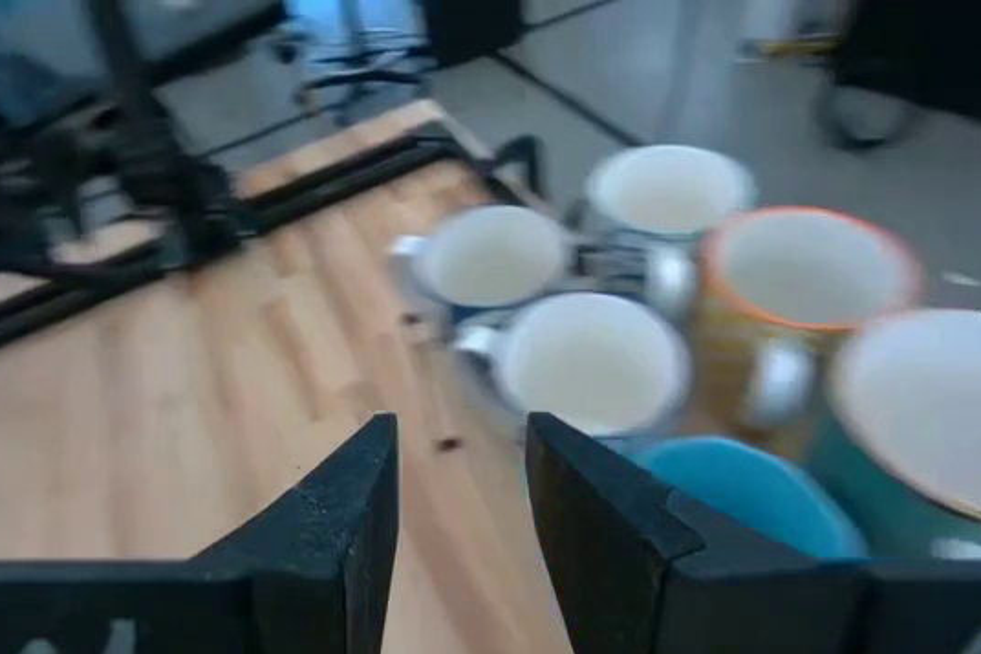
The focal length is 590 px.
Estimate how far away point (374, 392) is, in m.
0.598
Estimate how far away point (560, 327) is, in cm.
28.2
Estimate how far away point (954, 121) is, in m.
1.987
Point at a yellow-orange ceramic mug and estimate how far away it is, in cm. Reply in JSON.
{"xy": [809, 272], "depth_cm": 28.0}
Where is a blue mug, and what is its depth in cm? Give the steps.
Pixel: (743, 482)
Opposite edges: (665, 443), (863, 542)
Apparent size = √((863 − 665)² + (542 − 443)²) = 221 px
True size ≈ 8.5 cm
Distance from the camera = focal length × true size ÷ apparent size = 590 × 8.5 ÷ 221 = 22.7 cm
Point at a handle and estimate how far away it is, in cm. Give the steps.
Pixel: (780, 376)
Opposite edges: (770, 427), (792, 338)
Apparent size = √((792 − 770)² + (427 − 338)²) = 92 px
True size ≈ 4.4 cm
Distance from the camera = focal length × true size ÷ apparent size = 590 × 4.4 ÷ 92 = 28.2 cm
